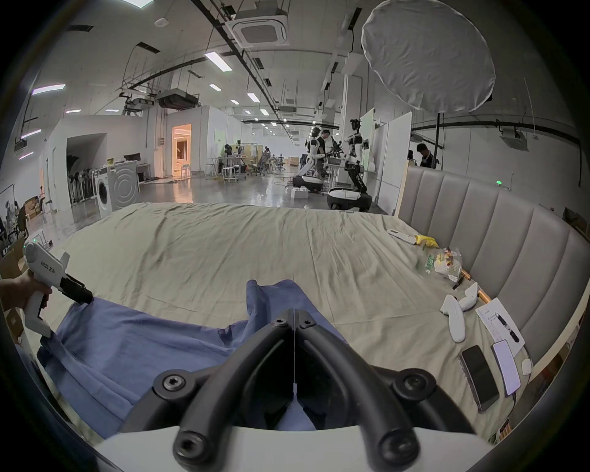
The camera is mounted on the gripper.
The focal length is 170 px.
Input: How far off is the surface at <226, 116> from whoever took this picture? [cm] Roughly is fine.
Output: 616 centimetres.
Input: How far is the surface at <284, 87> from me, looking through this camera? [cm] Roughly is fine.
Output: 560 centimetres.
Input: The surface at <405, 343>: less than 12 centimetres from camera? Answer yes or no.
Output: No.
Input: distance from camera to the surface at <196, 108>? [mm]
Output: 5018 millimetres.
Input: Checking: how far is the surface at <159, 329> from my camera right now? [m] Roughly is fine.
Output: 0.23 metres.
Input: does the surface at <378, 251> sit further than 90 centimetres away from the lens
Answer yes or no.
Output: No.
